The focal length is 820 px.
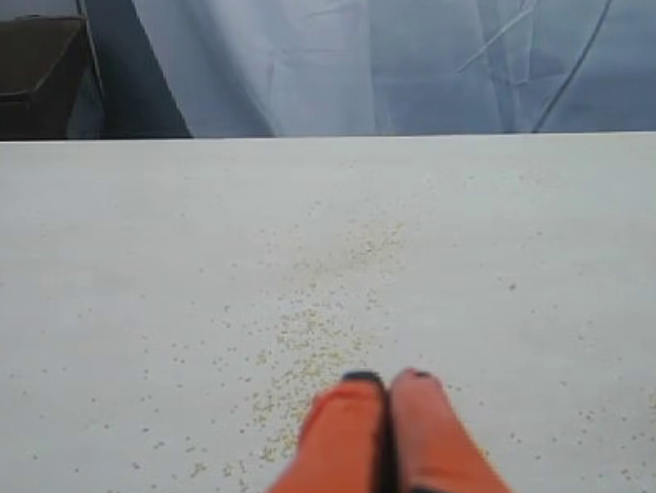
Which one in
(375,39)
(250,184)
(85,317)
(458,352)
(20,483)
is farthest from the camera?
(375,39)

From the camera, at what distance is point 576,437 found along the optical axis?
39.2cm

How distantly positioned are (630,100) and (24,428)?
66.0cm

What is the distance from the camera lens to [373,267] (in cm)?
53.9

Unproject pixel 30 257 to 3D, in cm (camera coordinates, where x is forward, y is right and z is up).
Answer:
(58.1, -20.3, -0.7)

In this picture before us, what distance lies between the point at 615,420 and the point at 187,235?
0.324 meters

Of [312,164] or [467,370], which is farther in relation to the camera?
[312,164]

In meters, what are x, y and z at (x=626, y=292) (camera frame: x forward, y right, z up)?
(0.490, 0.182, -0.028)

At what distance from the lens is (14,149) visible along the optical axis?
0.755 metres

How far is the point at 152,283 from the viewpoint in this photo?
54.0 centimetres

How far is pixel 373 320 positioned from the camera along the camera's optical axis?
487 millimetres

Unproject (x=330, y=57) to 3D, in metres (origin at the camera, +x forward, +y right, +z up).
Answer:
(0.853, 0.003, 0.198)

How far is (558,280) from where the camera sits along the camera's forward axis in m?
0.507

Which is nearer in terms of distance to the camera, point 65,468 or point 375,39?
point 65,468

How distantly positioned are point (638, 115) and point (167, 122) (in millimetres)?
561

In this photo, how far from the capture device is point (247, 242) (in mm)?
580

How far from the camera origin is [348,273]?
534 millimetres

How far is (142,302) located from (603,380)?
0.279 meters

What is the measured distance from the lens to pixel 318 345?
1.536 ft

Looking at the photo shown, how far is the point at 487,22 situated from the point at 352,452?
30.53 inches

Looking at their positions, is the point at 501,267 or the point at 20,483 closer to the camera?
the point at 20,483

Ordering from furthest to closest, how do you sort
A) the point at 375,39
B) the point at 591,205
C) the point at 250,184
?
1. the point at 375,39
2. the point at 250,184
3. the point at 591,205

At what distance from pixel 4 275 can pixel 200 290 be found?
0.137 meters
